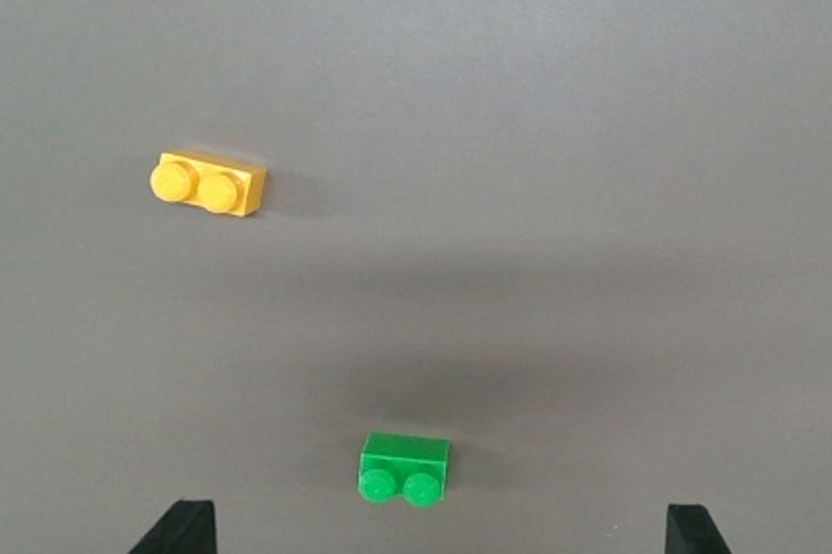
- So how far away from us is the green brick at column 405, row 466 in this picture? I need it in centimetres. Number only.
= 55.4
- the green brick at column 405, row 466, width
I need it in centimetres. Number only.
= 6.3
